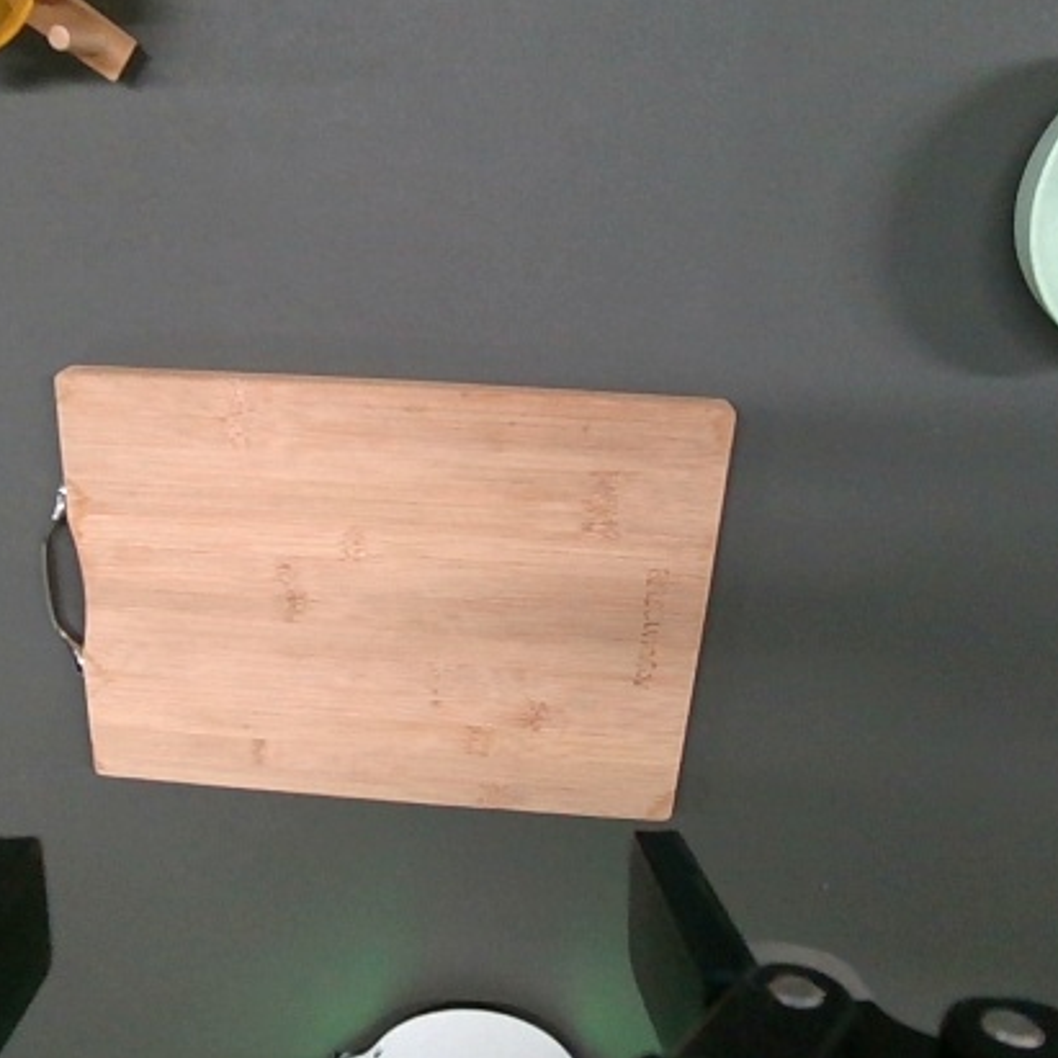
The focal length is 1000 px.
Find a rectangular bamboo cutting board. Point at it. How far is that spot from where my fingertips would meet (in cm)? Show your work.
Where the fingertips would meet: at (341, 897), depth: about 16.4 cm
Rectangular bamboo cutting board: at (392, 595), depth: about 51.9 cm
Ahead = object depth - fingertip depth = 51.9 - 16.4 = 35.5 cm
Right of the fingertips: about 0.4 cm
Down from the fingertips: about -2.3 cm
Distance = sqrt(ahead^2 + right^2 + down^2) = sqrt(35.5^2 + 0.4^2 + (-2.3)^2) = 35.6 cm
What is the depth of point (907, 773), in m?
0.544
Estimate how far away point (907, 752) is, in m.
0.539
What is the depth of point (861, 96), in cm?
42.8
